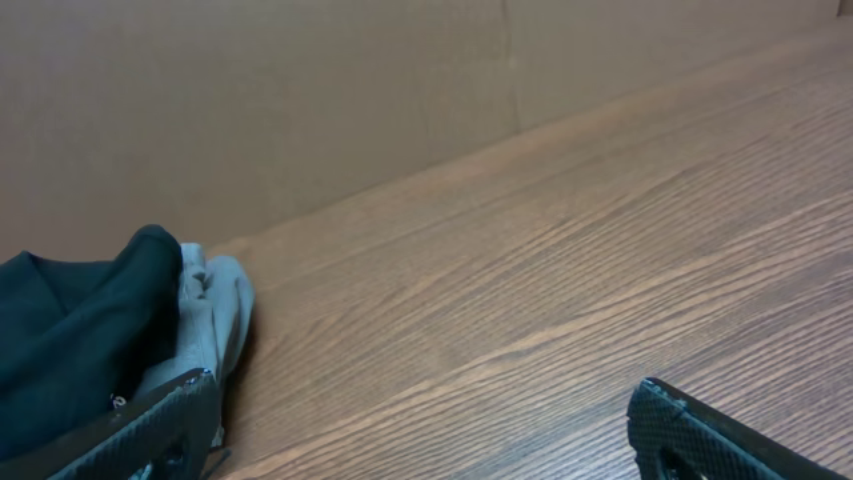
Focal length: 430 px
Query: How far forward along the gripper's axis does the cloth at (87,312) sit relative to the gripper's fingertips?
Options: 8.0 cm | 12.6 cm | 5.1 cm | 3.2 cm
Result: 12.6 cm
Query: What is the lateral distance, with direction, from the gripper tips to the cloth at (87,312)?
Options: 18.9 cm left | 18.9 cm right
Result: 18.9 cm left
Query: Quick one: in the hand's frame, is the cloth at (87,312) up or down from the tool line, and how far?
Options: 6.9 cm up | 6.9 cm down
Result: 6.9 cm down
